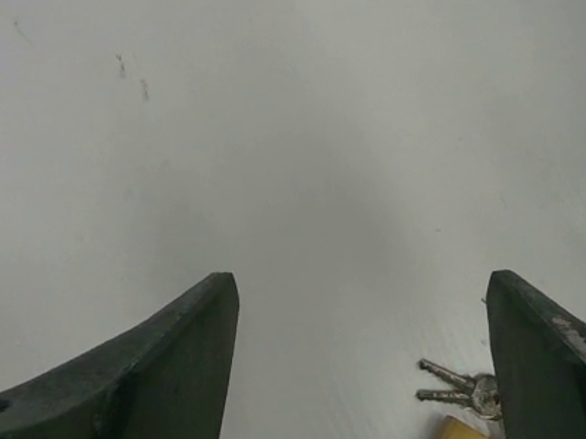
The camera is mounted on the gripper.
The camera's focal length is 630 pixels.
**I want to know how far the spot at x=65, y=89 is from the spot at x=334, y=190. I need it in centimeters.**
13.5

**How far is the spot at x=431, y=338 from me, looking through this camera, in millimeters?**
292

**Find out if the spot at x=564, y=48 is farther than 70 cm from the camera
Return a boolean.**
false

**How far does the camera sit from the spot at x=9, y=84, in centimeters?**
30.5

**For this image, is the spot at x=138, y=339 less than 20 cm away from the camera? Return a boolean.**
true

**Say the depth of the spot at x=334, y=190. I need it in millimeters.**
305

